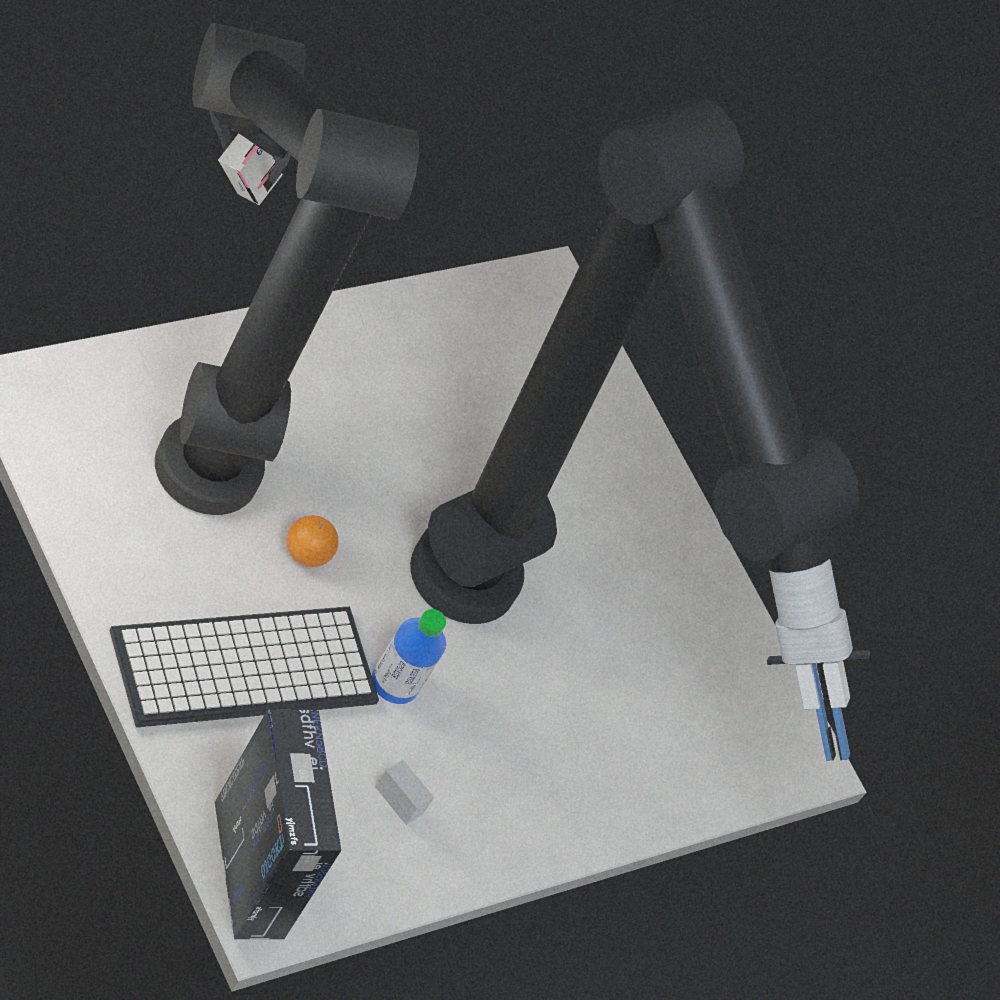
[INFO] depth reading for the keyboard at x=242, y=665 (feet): 13
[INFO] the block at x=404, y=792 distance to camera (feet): 13
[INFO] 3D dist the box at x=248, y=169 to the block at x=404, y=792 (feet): 3
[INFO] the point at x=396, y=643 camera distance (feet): 13
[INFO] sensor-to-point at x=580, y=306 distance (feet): 13
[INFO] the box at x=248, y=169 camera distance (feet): 14
